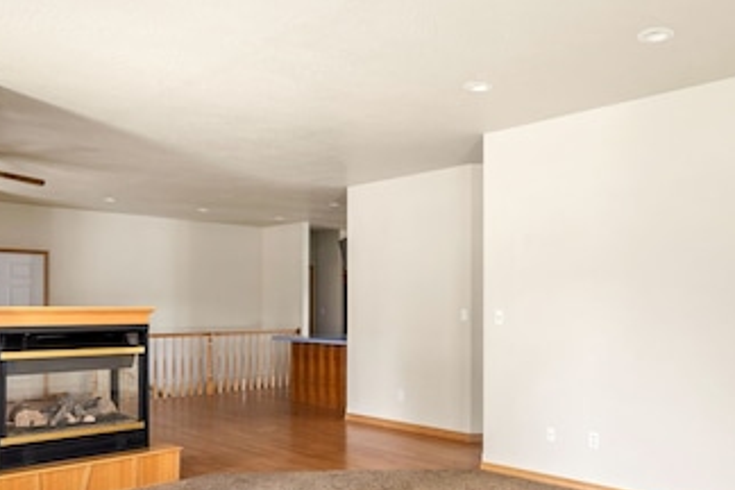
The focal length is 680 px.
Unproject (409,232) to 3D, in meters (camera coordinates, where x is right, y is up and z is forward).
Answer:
(0.47, 0.11, 6.97)

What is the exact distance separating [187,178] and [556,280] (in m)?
4.28

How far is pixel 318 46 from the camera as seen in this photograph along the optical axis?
3674mm

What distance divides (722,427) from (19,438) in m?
4.34

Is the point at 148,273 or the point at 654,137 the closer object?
the point at 654,137

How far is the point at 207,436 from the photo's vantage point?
6.73m

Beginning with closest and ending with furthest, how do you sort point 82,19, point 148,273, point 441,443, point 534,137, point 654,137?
point 82,19 → point 654,137 → point 534,137 → point 441,443 → point 148,273

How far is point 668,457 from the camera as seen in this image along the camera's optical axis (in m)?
3.86

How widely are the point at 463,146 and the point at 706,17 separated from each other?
280cm

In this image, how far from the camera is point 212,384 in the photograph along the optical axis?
33.1ft

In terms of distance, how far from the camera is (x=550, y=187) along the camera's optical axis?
15.7 ft

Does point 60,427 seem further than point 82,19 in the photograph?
Yes

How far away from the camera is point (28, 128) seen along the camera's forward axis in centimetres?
561

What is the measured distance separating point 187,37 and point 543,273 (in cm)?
272

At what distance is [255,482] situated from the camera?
4912 mm

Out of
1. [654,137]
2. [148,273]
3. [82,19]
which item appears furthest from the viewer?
[148,273]

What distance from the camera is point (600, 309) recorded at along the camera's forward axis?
437cm

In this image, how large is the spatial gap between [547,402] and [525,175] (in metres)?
1.70

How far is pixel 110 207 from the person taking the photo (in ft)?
32.4

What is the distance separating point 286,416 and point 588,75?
544cm

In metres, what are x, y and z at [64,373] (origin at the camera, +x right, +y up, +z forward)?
(-1.97, -0.88, 4.92)

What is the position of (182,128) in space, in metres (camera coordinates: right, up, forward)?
(-1.31, 0.85, 5.47)

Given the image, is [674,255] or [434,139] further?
[434,139]
